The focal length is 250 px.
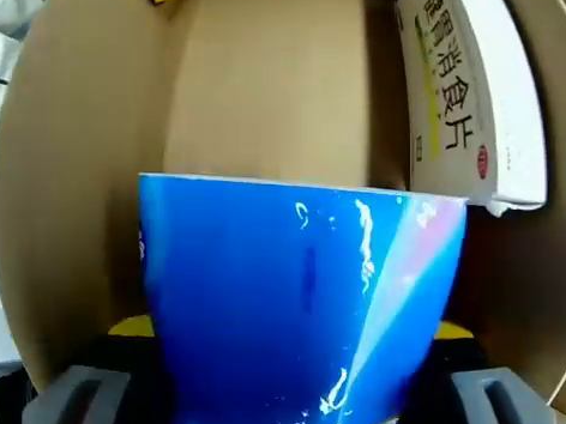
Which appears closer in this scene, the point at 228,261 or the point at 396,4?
the point at 228,261

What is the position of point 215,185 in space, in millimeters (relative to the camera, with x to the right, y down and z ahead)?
(-17, -7, 62)

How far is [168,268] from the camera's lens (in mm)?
63

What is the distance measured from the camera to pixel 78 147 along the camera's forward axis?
0.056 meters

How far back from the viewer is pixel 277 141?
0.367 ft

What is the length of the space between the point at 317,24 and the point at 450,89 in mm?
81

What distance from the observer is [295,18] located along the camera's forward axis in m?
0.107

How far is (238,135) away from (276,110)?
21mm

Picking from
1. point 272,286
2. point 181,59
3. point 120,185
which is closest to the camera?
point 272,286

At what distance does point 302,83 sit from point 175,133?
0.067 metres

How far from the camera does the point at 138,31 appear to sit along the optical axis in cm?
6.9

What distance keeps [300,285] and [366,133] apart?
8.2cm

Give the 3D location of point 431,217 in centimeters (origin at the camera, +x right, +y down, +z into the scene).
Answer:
(4.2, 0.2, 6.3)

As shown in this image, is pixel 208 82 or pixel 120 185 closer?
pixel 120 185

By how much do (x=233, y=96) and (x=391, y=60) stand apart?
8.5cm

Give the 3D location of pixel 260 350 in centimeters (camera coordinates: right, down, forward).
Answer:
(-0.6, 3.8, 6.2)

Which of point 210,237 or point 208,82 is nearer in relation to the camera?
point 210,237

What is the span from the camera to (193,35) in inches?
4.25

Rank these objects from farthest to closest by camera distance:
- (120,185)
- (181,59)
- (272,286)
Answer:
(181,59) > (120,185) > (272,286)

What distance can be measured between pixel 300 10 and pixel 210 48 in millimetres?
54

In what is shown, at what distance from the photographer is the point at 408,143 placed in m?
0.111

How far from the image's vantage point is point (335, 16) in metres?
0.106

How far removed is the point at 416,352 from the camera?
65 mm
